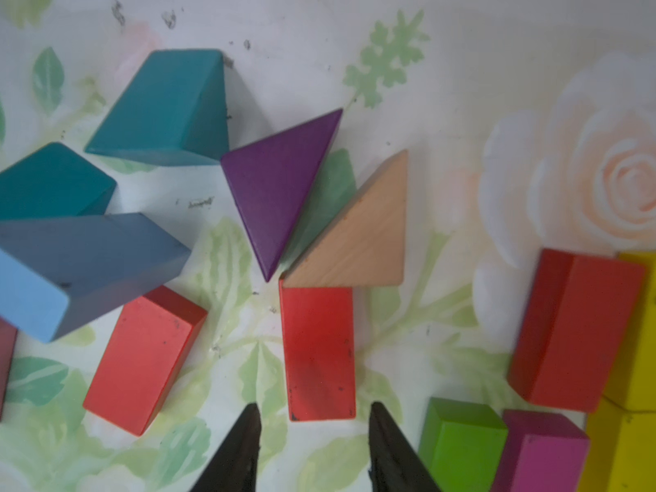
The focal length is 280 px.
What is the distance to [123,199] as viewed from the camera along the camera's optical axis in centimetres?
11.7

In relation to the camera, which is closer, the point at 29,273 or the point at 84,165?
the point at 29,273

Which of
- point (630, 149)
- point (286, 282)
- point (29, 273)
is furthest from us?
point (630, 149)

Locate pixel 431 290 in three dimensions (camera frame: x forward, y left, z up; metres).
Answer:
(0.125, -0.045, -0.019)

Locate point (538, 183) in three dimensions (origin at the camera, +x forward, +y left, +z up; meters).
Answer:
(0.119, -0.086, 0.024)

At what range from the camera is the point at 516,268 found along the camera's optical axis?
0.12 meters

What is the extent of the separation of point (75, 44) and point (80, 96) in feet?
0.06

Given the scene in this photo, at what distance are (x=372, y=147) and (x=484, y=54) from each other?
0.169ft

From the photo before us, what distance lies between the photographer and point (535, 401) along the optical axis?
117 mm

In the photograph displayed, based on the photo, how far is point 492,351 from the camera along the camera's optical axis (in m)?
0.13

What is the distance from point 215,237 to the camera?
12.1cm

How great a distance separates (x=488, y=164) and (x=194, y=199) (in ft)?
0.41

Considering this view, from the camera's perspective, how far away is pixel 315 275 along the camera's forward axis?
0.10 m

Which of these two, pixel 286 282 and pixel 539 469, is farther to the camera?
pixel 539 469

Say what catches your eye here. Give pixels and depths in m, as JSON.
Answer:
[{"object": "tan triangle", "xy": [357, 239], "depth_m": 0.093}, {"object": "red brick", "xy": [317, 349], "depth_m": 0.114}]

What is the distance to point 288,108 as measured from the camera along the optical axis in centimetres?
11.3

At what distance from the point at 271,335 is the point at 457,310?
3.39 inches

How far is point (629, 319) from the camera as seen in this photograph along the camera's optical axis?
0.12 meters
